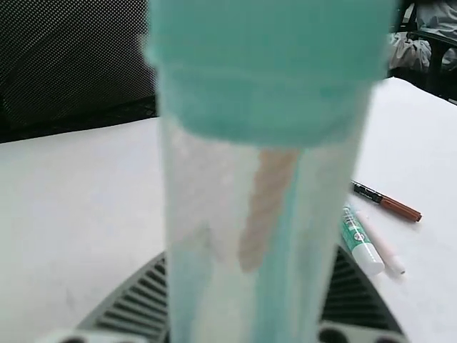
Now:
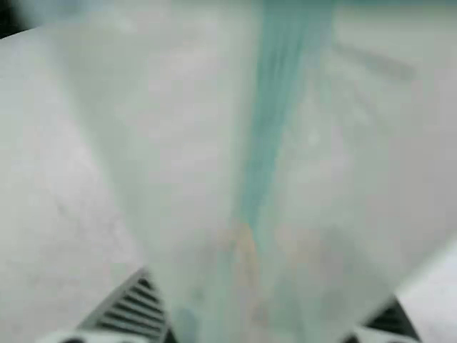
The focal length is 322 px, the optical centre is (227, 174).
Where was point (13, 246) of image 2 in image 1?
[25, 333]
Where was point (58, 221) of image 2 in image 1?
[74, 314]
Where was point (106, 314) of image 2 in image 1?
on the gripper
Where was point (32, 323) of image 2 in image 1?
out of view
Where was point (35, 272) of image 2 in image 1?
out of view
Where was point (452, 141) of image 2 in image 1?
out of view
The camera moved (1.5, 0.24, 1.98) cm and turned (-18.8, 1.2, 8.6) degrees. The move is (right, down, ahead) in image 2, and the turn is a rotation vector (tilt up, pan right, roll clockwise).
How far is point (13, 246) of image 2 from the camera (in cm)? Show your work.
Match in image 1: (25, 333)
Lens distortion: small
Without the rotation = (25, 333) rotated by (18.8, -1.2, -8.6) degrees = (54, 243)
Disparity in x = 54 - 13 = 41 px
Pixels from centre = 54 - 227 = -173 px
Depth = (focal length * move right - pixels from centre * move ahead) / disparity = (322 * 1.5 - (-173) * 1.98) / 41 = (483 - (-342.54)) / 41 = 825.54 / 41 = 20.1 cm
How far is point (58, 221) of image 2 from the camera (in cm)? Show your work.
Match in image 1: (74, 314)
Lens distortion: small
Without the rotation = (74, 314) rotated by (18.8, -1.2, -8.6) degrees = (93, 221)
Disparity in x = 93 - 58 = 35 px
Pixels from centre = 93 - 227 = -134 px
Depth = (focal length * move right - pixels from centre * move ahead) / disparity = (322 * 1.5 - (-134) * 1.98) / 35 = (483 - (-265.32)) / 35 = 748.32 / 35 = 21.4 cm
